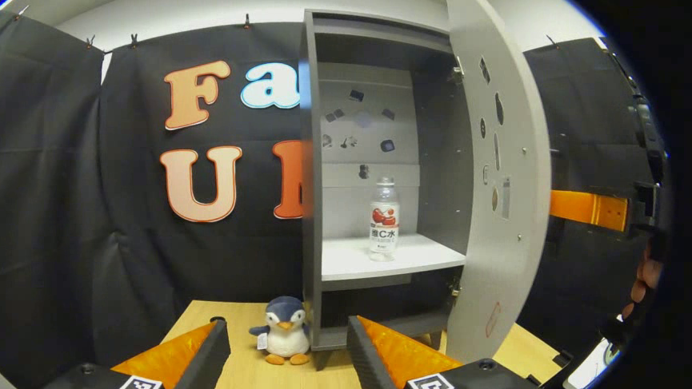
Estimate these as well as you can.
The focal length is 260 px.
**Estimate depth: pixel column 338, row 31. Report lengths in mm.**
468 millimeters

**Give me the range from the camera to pixel column 342, row 110. Report lengths in mm.**
792 millimeters

**Is pixel column 317, row 311 or is pixel column 442, row 225 the farther one from the camera?**
Pixel column 442, row 225

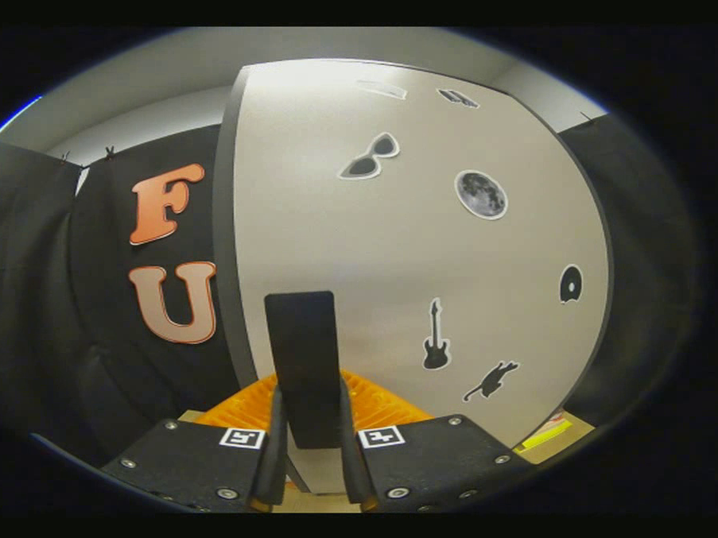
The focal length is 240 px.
**Estimate depth: pixel column 358, row 240. Report lengths in mm.**
161 millimeters

**Give me the range from the camera to pixel column 173, row 330. Report lengths in mm.**
583 millimeters

**Is pixel column 324, row 402 or is pixel column 490, row 344 the farther one from the camera?**
Pixel column 490, row 344

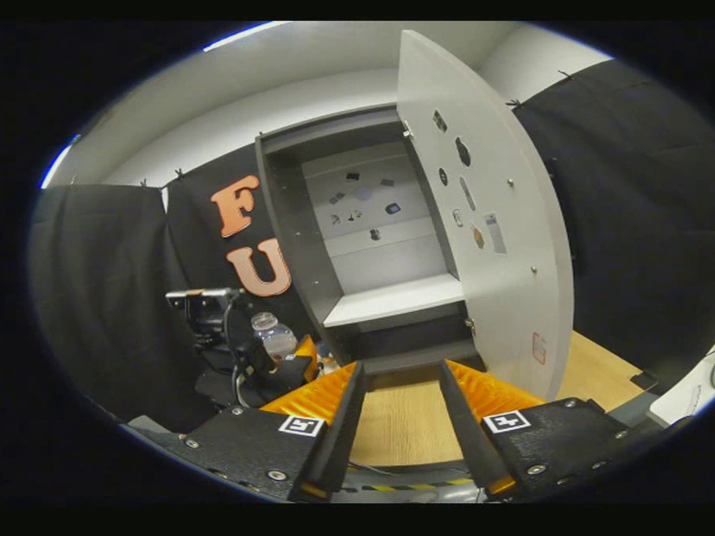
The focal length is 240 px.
**Estimate depth: pixel column 333, row 250. Report lengths in mm.**
926 millimeters

**Give me the range from the camera to pixel column 345, row 266. Report lengths in mm.**
931 millimeters

**Is pixel column 377, row 246 or is pixel column 365, row 307 the farther one from the camera?**
Pixel column 377, row 246

